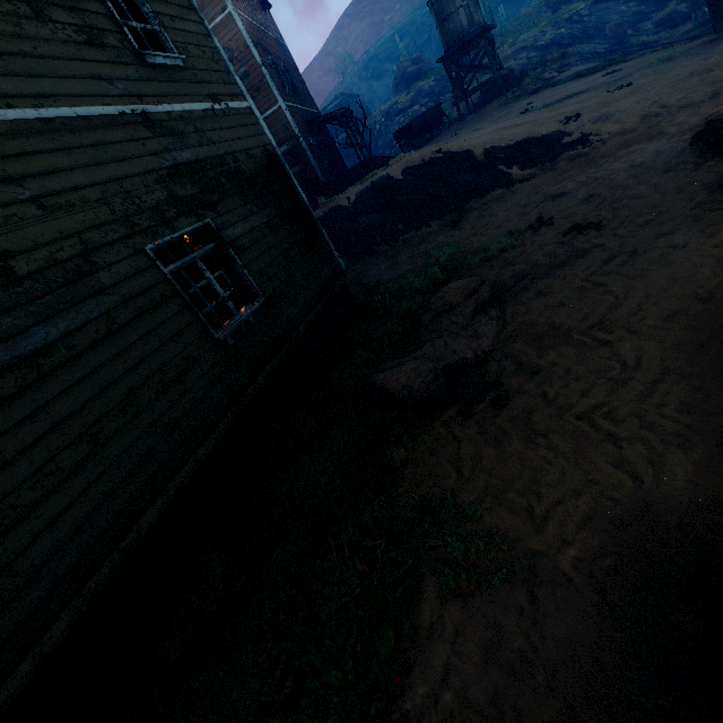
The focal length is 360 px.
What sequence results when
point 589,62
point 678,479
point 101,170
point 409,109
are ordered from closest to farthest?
point 678,479 → point 101,170 → point 589,62 → point 409,109

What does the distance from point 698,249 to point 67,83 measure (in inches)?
319

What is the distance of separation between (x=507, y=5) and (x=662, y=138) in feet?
212

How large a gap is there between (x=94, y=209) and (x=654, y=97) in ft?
46.6

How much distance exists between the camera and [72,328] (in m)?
3.80

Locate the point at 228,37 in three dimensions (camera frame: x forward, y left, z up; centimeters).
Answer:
(1684, 618, 1508)

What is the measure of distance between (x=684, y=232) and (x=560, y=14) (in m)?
40.7

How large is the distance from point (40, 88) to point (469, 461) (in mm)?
6334

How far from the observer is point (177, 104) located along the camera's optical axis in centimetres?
588

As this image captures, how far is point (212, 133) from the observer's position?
643 centimetres

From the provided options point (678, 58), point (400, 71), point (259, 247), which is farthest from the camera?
point (400, 71)

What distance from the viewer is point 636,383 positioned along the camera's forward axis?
3.34 metres

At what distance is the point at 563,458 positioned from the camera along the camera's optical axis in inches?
124

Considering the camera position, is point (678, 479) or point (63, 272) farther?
point (63, 272)

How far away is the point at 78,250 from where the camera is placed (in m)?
4.05

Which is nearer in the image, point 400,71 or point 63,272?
point 63,272

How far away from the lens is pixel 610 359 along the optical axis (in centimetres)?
379

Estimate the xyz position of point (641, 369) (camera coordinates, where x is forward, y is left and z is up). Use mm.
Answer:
(3479, -2690, -82)

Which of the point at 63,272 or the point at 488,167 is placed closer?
the point at 63,272

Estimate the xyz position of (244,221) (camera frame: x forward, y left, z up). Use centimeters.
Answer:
(653, 211, 252)

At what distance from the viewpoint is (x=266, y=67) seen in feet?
57.4

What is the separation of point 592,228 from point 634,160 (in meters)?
3.56

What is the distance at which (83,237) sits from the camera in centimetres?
413
